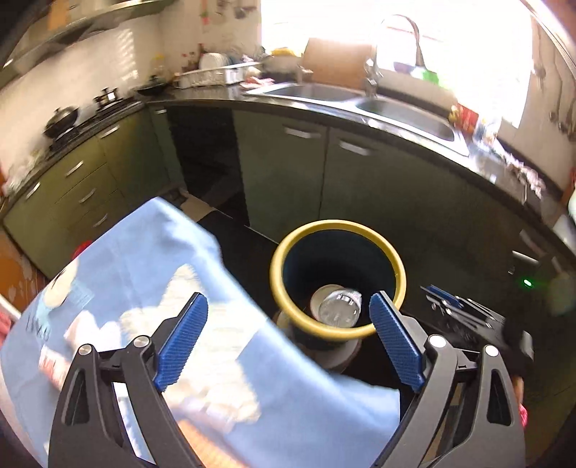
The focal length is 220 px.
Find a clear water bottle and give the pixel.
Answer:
(338, 306)

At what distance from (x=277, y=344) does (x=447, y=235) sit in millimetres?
580

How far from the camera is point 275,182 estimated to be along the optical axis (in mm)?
852

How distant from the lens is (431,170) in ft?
1.49

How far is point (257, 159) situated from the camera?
2.715 feet

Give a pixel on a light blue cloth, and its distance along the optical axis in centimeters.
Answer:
[144, 288], 27.6 centimeters

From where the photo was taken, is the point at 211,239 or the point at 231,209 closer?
the point at 211,239

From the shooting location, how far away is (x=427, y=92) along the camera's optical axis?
677 millimetres

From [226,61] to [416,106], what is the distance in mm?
1097

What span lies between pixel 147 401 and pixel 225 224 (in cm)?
131.8

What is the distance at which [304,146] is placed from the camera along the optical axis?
66.0 centimetres

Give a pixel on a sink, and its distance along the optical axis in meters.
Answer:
[396, 108], 0.708 meters

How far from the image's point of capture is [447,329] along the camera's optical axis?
0.519 ft

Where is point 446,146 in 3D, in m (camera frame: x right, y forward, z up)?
(0.425, 0.436, 0.239)

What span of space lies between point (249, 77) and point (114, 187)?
1.10 meters

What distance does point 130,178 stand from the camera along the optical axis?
1.21 m

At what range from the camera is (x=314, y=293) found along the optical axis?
48.1cm

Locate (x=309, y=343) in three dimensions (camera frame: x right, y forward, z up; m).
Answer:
(0.057, 0.495, -0.260)

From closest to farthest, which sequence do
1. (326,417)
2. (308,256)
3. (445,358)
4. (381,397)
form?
(445,358), (326,417), (381,397), (308,256)

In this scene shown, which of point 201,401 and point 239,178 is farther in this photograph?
point 239,178
